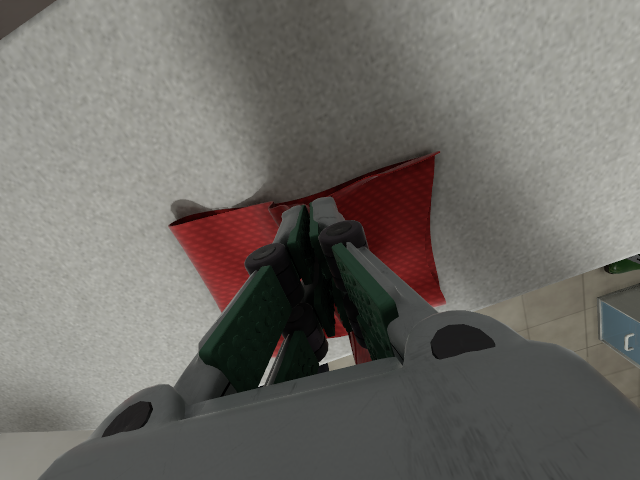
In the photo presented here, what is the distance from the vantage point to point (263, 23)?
0.557 ft

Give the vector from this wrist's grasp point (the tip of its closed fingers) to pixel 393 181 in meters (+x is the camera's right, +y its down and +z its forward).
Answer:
(0.060, -0.057, 0.080)

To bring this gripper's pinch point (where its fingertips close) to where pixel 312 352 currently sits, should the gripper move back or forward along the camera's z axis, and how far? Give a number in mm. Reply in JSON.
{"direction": "back", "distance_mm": 30}

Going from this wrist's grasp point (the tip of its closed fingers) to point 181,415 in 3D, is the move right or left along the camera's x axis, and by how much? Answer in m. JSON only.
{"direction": "left", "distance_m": 0.026}

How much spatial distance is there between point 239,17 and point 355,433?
228mm

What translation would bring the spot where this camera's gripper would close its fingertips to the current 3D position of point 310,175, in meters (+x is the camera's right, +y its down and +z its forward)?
(-0.009, -0.062, 0.080)

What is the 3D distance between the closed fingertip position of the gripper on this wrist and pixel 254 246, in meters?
0.116

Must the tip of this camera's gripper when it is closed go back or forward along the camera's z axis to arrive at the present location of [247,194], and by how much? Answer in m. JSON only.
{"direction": "forward", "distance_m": 0.085}

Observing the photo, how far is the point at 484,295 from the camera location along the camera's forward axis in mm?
257

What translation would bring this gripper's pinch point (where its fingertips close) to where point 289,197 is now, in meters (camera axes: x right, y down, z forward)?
(-0.027, -0.045, 0.087)

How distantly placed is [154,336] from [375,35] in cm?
34.2

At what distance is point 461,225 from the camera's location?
0.747 feet

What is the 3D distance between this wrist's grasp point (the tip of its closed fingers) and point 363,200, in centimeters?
10.3

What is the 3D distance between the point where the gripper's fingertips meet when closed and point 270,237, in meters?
0.103

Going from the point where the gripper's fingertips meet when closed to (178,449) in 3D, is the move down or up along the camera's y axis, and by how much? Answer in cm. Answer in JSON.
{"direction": "down", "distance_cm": 2.0}

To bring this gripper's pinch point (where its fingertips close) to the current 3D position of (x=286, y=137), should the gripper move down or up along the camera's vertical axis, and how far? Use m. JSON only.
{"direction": "up", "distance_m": 0.089}

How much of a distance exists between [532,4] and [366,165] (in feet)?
0.482

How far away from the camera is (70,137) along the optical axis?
0.195 meters

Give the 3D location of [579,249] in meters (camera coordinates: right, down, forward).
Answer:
(0.247, 0.009, 0.239)

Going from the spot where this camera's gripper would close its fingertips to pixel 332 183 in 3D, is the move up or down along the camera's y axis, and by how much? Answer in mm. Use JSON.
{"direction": "up", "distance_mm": 56}
